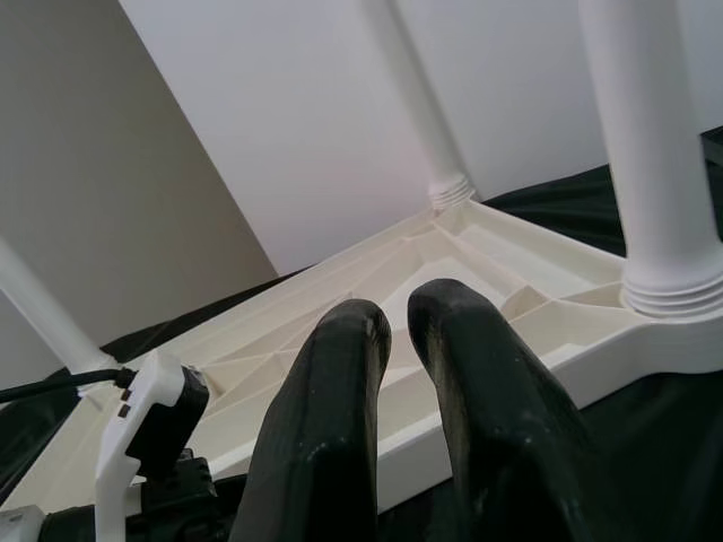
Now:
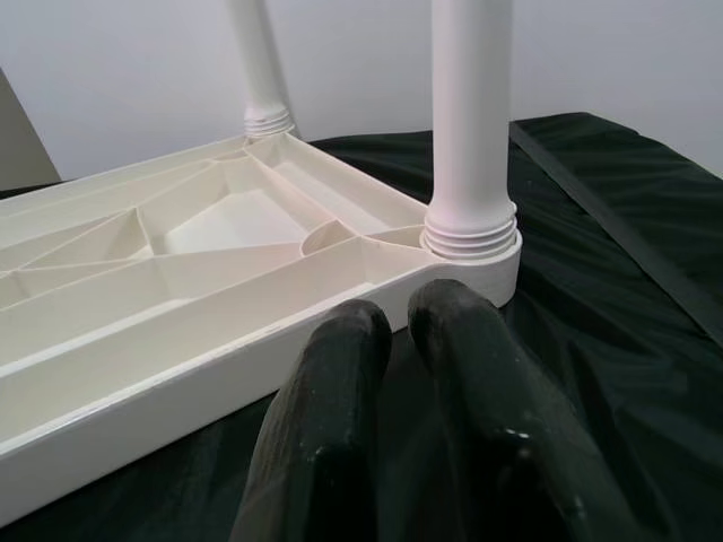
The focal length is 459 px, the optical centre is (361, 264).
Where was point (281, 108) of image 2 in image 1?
[461, 177]
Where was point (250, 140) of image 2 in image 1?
[436, 212]
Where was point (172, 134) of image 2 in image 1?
[370, 218]
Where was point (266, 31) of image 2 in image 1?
[438, 115]
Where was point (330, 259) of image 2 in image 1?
[535, 323]
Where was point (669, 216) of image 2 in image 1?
out of view
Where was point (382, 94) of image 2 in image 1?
[557, 142]
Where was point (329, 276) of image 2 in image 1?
[537, 338]
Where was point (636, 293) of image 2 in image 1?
out of view
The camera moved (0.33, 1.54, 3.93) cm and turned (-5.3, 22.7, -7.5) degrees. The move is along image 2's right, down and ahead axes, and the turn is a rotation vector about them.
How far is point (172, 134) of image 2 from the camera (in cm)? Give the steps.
Same point in image 1: (370, 218)
Lens distortion: small
Without the rotation = (370, 218) rotated by (5.3, -22.7, 7.5) degrees = (188, 158)
Shift in y = 158 - 134 = 24 px
Pixels from centre = 158 - 264 = -106 px
Depth = (focal length * move down - pixels from centre * move ahead) / shift = (459 * 1.54 - (-106) * 3.93) / 24 = (706.86 - (-416.58)) / 24 = 1123.44 / 24 = 46.8 cm
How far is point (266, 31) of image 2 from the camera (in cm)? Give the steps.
Same point in image 1: (438, 115)
Lens distortion: small
Without the rotation = (438, 115) rotated by (5.3, -22.7, 7.5) degrees = (276, 65)
Shift in y = 65 - 31 = 34 px
Pixels from centre = 65 - 264 = -199 px
Depth = (focal length * move down - pixels from centre * move ahead) / shift = (459 * 1.54 - (-199) * 3.93) / 34 = (706.86 - (-782.07)) / 34 = 1488.93 / 34 = 43.8 cm
